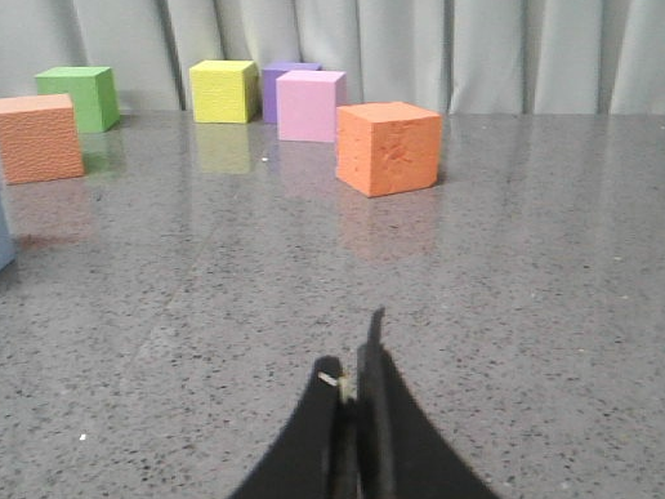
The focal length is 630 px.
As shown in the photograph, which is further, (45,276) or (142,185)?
(142,185)

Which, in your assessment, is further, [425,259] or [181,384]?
[425,259]

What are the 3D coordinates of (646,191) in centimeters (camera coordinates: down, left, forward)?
(-4.6, -25.0, 50.3)

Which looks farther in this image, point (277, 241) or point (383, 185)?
point (383, 185)

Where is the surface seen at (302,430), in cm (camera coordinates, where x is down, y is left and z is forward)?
(2.4, 0.4, 8.7)

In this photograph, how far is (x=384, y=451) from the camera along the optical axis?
0.082m

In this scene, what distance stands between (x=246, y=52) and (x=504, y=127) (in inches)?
12.40

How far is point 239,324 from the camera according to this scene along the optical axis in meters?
0.326

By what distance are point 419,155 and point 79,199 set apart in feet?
0.872

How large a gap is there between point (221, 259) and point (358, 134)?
16.1 centimetres

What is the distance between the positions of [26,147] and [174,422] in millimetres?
351

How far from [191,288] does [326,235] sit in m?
0.106

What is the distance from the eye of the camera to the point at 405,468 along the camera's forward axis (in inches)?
3.04

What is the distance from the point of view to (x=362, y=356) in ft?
0.394

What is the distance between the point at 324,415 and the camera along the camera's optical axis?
0.298 ft

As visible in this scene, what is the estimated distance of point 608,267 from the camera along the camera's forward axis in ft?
1.246

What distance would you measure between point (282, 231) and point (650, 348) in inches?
9.25

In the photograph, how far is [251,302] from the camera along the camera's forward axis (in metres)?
0.345

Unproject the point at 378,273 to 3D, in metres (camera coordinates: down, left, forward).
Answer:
(0.014, -0.027, 0.376)

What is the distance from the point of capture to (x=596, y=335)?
0.312m

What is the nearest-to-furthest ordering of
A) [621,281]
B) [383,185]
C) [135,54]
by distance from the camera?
[621,281] < [383,185] < [135,54]

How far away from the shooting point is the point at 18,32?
0.754 metres

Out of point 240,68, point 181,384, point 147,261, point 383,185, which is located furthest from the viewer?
point 240,68
